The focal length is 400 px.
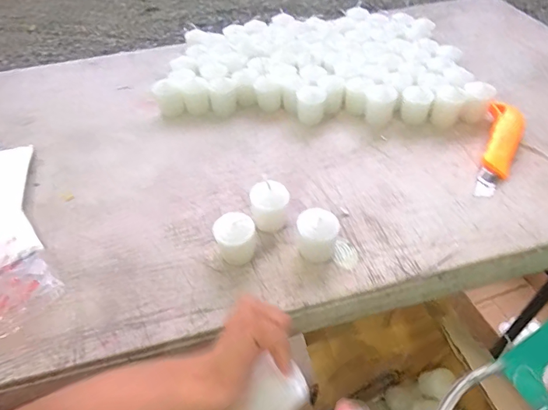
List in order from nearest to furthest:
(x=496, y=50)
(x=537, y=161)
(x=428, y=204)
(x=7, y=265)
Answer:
(x=7, y=265) < (x=428, y=204) < (x=537, y=161) < (x=496, y=50)

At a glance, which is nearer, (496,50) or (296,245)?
(296,245)

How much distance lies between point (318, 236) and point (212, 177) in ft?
0.567

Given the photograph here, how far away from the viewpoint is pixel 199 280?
38.0 centimetres

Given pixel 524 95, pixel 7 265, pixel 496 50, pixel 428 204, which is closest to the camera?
pixel 7 265

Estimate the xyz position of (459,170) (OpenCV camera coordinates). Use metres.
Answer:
(0.220, -0.041, 0.480)

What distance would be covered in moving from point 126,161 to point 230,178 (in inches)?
5.38

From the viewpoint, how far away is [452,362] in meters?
0.530

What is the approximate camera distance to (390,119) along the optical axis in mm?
547

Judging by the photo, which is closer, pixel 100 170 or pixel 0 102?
pixel 100 170

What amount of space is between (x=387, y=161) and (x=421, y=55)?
20.9cm

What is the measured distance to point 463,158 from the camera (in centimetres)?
49.5

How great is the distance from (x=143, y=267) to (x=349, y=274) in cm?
19.9

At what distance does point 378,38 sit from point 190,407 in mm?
592

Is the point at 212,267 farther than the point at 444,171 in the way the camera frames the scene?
No

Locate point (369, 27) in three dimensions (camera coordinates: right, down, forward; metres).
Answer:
(0.157, -0.290, 0.658)

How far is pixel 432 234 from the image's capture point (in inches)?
16.25

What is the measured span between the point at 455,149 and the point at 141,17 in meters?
2.561

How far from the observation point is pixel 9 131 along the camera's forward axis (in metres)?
0.567

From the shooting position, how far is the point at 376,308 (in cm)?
39.2

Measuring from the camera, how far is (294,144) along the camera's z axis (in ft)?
1.727

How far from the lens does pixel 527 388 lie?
0.620 m

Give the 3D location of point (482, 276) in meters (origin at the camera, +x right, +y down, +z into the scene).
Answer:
(0.209, 0.072, 0.403)
